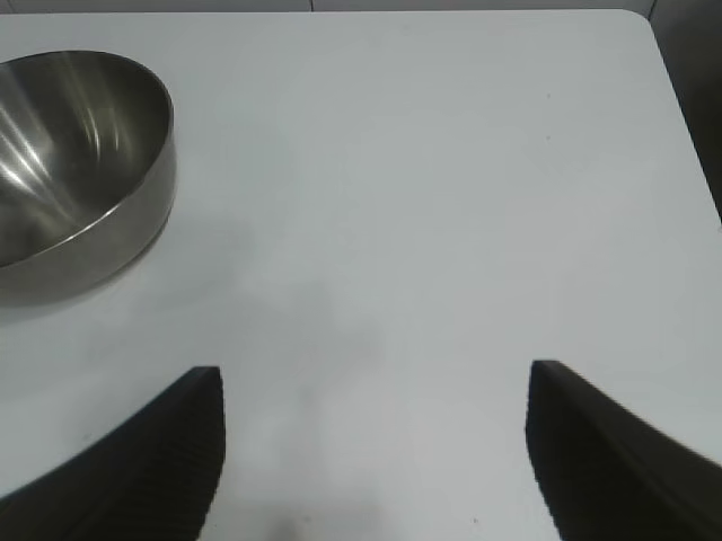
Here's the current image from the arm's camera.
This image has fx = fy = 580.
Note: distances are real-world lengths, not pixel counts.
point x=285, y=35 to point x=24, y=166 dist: 26.0 centimeters
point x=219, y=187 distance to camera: 42.3 centimeters
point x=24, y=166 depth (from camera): 40.7 centimeters
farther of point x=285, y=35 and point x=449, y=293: Point x=285, y=35
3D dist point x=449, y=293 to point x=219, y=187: 18.7 centimeters
